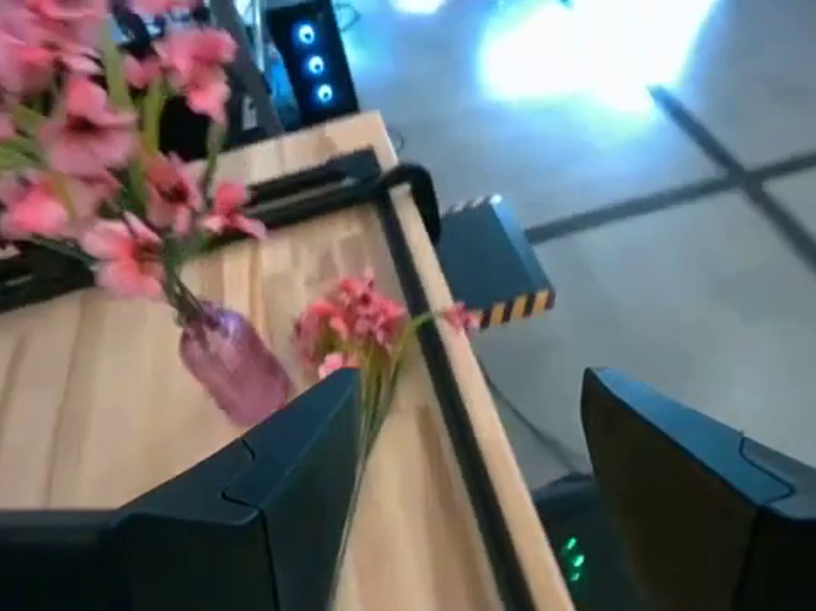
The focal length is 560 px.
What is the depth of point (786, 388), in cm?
130.0
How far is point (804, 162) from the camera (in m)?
1.756
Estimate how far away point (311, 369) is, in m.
0.513
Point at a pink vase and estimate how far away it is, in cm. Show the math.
Location: (233, 364)
Endpoints: (204, 384), (262, 340)
Span in the image = sqrt((262 - 204)^2 + (384 - 340)^2) = 73 px
True span ≈ 5.6 cm
Depth = focal length * true span / span in the image = 560 * 5.6 / 73 = 43.0 cm
